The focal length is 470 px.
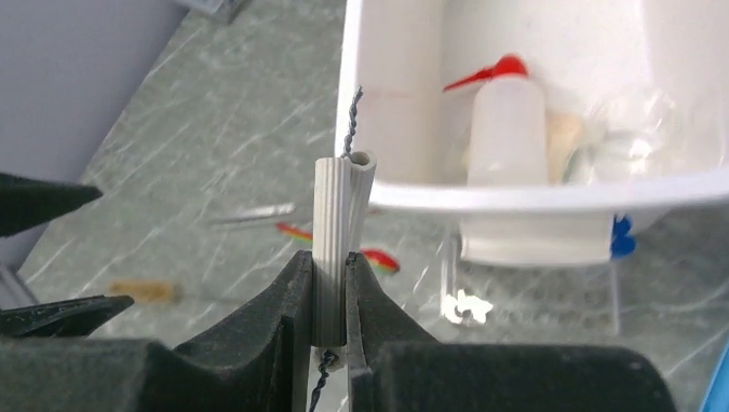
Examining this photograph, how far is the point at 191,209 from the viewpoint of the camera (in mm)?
562

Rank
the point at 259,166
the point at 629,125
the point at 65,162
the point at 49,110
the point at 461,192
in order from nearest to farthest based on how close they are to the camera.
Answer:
1. the point at 461,192
2. the point at 629,125
3. the point at 259,166
4. the point at 49,110
5. the point at 65,162

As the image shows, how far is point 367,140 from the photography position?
0.311 meters

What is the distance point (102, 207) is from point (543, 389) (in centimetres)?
69.7

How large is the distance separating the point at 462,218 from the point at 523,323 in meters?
0.159

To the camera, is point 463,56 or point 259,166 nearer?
point 463,56

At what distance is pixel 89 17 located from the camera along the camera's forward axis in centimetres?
60.3

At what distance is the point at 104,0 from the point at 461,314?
0.603 m

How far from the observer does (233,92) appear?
59.3 cm

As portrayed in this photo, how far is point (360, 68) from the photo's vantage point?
12.32 inches

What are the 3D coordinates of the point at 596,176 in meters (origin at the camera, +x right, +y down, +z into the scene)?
(0.196, -0.025, 0.402)

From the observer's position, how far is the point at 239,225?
530 millimetres

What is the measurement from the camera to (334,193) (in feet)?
0.444

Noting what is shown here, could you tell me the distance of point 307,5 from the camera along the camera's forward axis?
589 millimetres

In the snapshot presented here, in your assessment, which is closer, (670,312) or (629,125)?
(670,312)

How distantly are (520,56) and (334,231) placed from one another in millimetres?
393

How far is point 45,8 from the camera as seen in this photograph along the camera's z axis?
558 millimetres

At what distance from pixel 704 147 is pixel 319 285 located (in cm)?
27.6

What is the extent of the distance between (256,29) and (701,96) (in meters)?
0.499

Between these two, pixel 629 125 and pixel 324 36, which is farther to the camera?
pixel 324 36

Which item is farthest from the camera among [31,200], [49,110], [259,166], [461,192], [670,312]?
[49,110]

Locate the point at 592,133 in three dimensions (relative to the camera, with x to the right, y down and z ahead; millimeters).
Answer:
(197, -63, 411)

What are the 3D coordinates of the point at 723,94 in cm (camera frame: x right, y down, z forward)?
(20.0, -6.2, 26.5)
